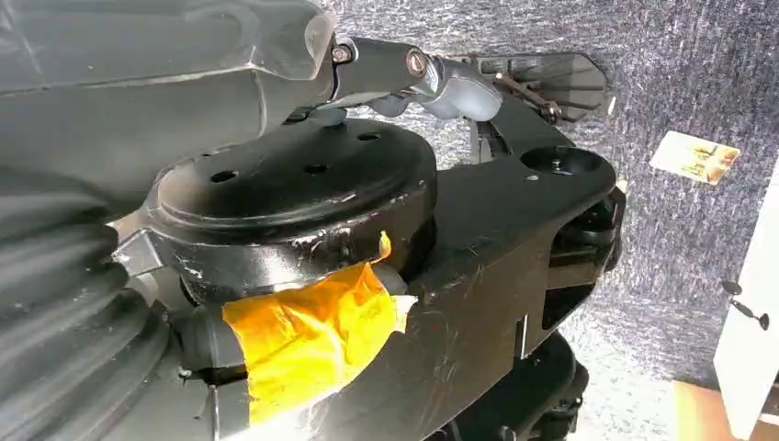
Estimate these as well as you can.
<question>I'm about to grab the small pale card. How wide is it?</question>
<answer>around 5.7 cm</answer>
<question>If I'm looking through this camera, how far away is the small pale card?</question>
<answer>around 57.3 cm</answer>
